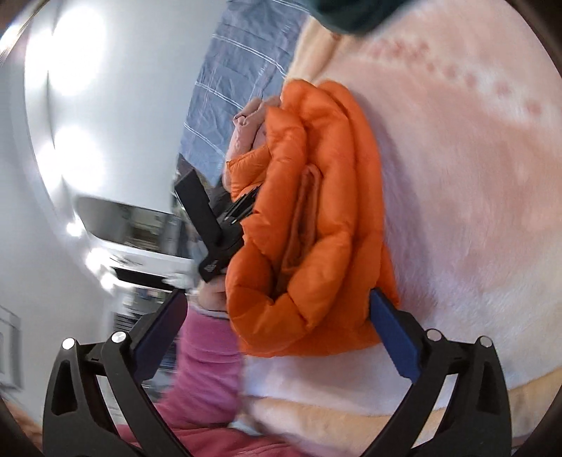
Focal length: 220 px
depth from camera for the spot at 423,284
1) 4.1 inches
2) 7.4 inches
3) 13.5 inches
1
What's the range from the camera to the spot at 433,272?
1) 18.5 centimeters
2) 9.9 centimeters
2
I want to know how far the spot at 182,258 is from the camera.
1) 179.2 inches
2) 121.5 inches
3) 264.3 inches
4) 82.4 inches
2
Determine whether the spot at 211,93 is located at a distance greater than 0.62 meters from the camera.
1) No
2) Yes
2
